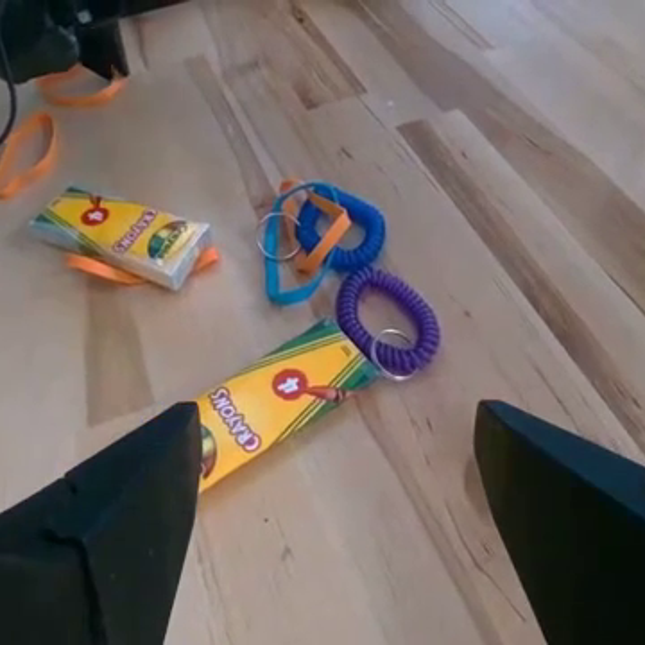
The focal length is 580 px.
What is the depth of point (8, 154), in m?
0.370
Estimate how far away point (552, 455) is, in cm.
8.1
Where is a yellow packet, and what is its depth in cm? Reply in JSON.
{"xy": [296, 384], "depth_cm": 25.0}
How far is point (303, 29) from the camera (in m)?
0.434
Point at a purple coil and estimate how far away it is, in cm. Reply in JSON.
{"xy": [400, 359], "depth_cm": 26.1}
